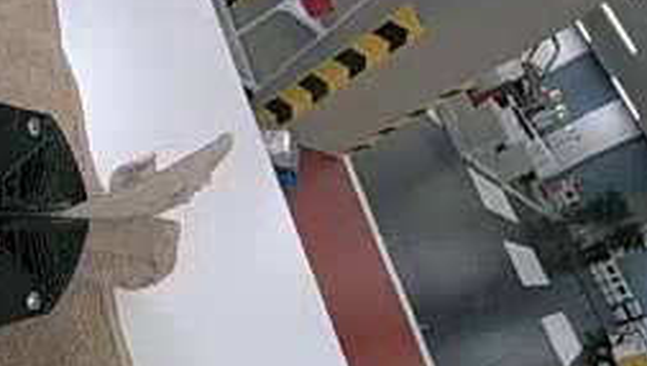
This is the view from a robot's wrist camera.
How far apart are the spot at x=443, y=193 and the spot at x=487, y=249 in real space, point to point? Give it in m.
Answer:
Estimated: 0.84 m.
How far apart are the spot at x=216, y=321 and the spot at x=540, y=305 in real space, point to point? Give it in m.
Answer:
Estimated: 6.55 m.
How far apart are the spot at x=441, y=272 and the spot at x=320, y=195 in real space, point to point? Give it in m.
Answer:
Estimated: 1.39 m.
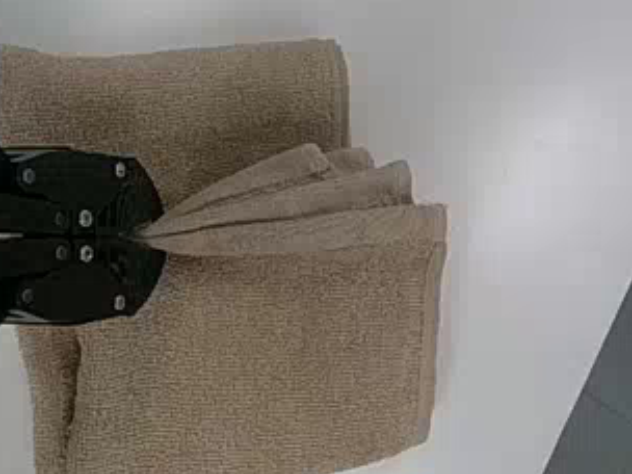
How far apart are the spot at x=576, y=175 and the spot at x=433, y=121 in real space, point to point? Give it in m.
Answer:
Estimated: 0.12 m.
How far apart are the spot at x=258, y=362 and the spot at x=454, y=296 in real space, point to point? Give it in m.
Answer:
Estimated: 0.15 m.
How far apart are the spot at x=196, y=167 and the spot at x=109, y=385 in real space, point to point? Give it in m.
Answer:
Estimated: 0.11 m.
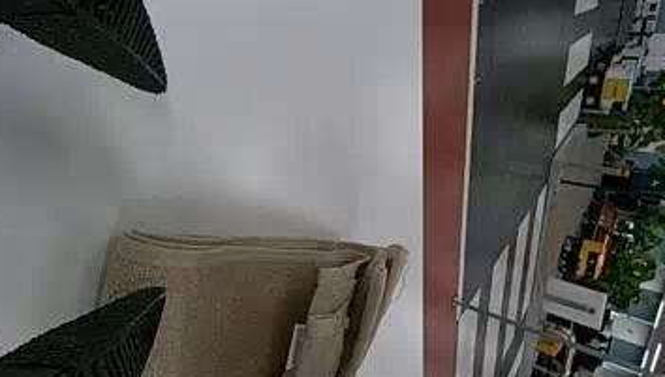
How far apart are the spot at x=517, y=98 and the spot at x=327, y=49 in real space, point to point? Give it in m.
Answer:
Estimated: 3.95 m.
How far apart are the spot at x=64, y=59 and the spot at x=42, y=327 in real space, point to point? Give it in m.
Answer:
Estimated: 0.13 m.
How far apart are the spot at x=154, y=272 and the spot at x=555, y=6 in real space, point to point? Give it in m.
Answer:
Estimated: 5.26 m.
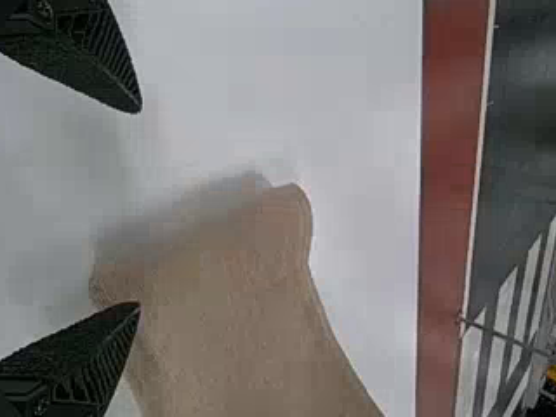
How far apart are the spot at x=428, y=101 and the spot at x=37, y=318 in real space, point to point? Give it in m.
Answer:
Estimated: 2.29 m.
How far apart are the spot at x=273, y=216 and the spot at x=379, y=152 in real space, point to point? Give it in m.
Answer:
Estimated: 0.18 m.
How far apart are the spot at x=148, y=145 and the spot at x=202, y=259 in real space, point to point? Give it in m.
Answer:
Estimated: 0.09 m.
